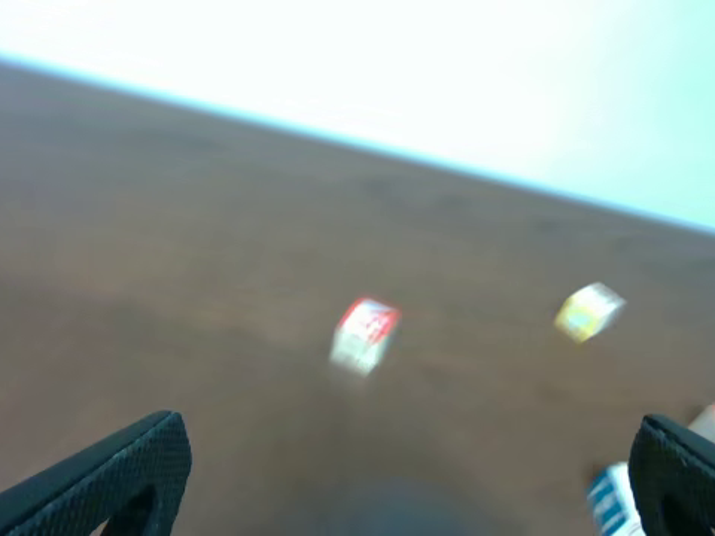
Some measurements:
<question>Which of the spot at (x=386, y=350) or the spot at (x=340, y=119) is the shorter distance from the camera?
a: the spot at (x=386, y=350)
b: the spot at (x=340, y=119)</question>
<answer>a</answer>
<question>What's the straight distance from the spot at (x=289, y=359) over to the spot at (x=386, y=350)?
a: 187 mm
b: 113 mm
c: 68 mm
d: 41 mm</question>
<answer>c</answer>
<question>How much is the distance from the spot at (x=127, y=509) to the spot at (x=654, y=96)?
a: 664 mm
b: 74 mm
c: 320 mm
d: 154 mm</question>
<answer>a</answer>
